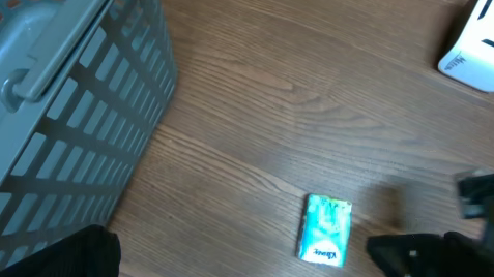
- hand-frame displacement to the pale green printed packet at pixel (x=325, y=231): right: 0.06 m, then down: 0.20 m, then forward: 0.22 m
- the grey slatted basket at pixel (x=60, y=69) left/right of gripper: left
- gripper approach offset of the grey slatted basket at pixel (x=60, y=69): 0.09 m
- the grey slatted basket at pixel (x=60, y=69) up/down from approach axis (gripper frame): up: 0.03 m
